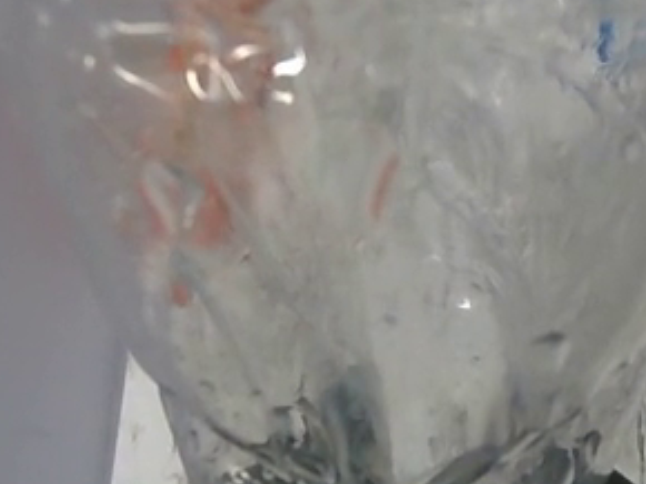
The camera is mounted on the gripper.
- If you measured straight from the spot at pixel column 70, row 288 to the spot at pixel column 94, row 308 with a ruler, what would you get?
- 0.025 m
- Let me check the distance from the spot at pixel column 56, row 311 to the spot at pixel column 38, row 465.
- 0.111 m
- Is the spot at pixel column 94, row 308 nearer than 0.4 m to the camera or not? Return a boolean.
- False
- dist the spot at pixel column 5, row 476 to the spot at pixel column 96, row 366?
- 0.097 m
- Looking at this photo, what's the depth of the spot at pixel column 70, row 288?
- 0.673 m
